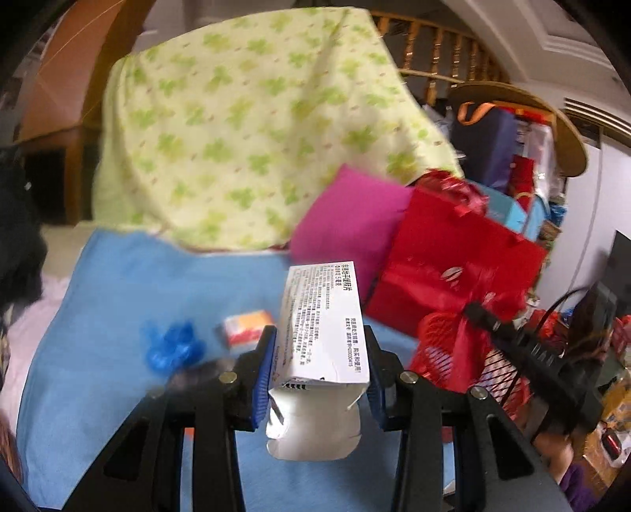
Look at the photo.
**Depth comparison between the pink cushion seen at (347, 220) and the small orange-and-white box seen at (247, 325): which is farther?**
The pink cushion

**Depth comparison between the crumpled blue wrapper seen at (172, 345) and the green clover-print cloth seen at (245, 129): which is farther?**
The green clover-print cloth

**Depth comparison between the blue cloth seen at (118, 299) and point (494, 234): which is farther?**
The blue cloth seen at (118, 299)

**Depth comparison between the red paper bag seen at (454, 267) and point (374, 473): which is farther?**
The red paper bag seen at (454, 267)

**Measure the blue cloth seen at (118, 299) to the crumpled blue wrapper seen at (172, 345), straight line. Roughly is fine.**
Around 25 cm

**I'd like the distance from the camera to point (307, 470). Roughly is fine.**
Around 24 cm

